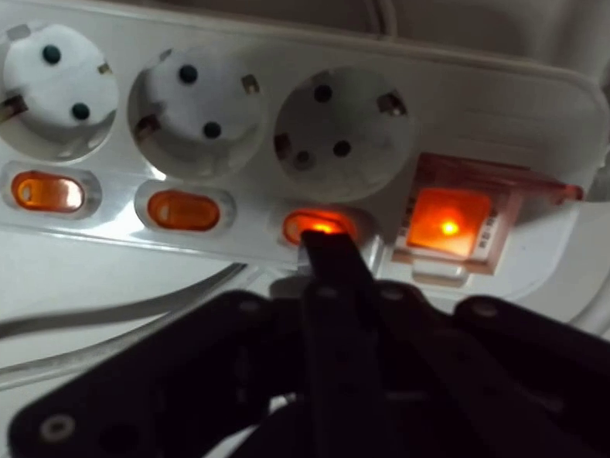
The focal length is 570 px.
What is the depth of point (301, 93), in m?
0.176
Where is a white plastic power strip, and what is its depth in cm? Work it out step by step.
Pixel: (496, 109)
Opposite edges: (139, 245), (172, 11)
Span in pixels = sqrt((172 - 139)^2 + (245 - 11)^2) = 236 px
Real span ≈ 7.2 cm
Depth = focal length * real span / span in pixels = 570 * 7.2 / 236 = 17.4 cm
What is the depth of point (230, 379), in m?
0.121
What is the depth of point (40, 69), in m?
0.175
